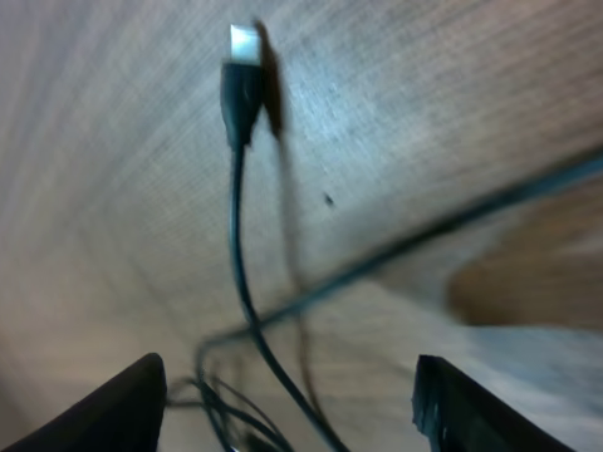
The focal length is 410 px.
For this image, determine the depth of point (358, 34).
8.8 cm.
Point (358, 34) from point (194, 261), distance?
10.7 cm.
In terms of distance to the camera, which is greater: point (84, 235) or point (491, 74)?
Point (84, 235).
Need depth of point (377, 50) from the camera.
8.7 cm.
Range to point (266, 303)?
14.6 cm.
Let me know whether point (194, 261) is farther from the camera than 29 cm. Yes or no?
No.
